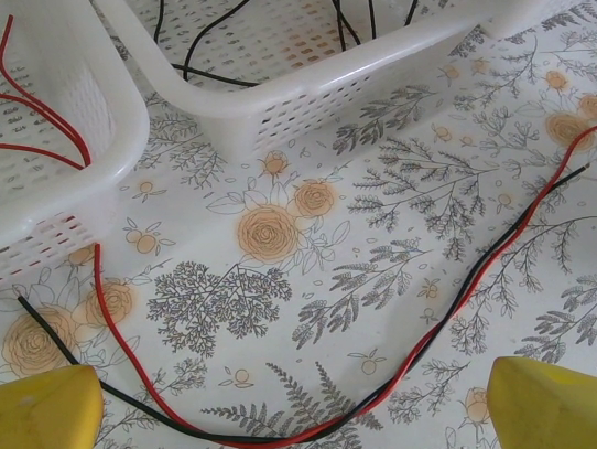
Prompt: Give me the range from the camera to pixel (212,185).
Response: Approx. 294 mm

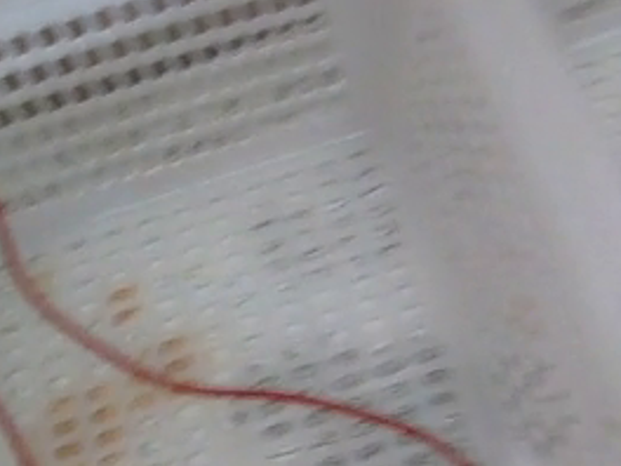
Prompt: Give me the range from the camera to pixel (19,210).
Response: Approx. 403 mm

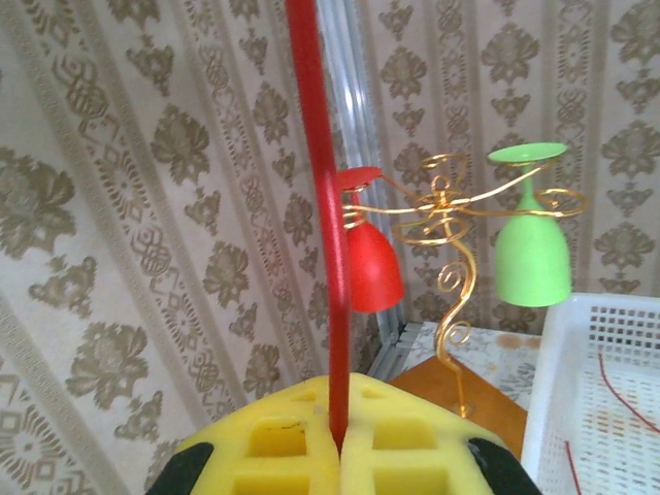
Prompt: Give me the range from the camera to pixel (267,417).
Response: Approx. 72 mm

